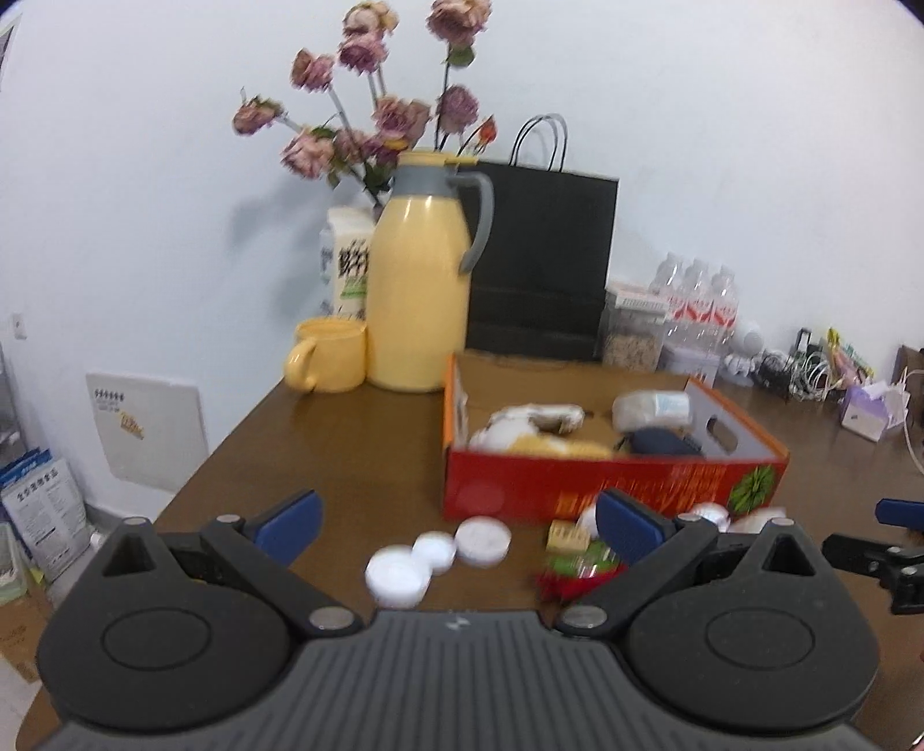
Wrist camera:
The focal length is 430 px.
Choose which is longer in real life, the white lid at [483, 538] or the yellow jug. The yellow jug
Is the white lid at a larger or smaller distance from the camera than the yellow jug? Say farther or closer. Closer
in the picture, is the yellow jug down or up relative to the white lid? Up
